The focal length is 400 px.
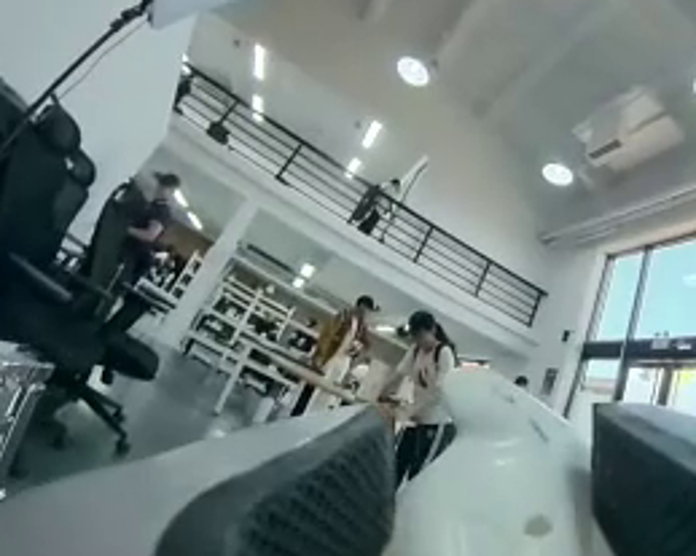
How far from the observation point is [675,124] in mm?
4066

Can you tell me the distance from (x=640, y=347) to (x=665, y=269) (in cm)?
135.4

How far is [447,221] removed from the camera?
7027 millimetres

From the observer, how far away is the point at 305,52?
21.169 ft

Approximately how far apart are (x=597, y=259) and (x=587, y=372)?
6.628 ft

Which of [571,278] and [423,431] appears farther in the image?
[571,278]

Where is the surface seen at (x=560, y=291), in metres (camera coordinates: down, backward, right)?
(0.351, -6.745, 3.800)

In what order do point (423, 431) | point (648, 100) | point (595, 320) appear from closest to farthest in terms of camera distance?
point (423, 431) < point (648, 100) < point (595, 320)

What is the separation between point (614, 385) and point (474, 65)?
5.75m

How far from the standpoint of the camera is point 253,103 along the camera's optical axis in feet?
21.93

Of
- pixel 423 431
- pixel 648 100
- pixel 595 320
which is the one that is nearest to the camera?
pixel 423 431

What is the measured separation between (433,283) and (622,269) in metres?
3.29

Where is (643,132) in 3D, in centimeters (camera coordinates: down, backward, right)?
(-200.1, -439.6, 406.6)

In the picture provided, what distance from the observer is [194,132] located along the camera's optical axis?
245.99 inches

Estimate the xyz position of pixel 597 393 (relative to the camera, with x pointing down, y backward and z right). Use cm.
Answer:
(193.6, -539.2, 365.1)

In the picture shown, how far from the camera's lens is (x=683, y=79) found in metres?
3.72

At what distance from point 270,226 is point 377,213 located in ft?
5.76

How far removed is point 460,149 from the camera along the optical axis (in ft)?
22.95

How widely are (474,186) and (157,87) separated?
5351 mm

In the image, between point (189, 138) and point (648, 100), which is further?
point (189, 138)

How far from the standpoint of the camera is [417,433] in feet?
9.18

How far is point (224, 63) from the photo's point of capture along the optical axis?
652.1 centimetres

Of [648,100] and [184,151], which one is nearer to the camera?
[648,100]
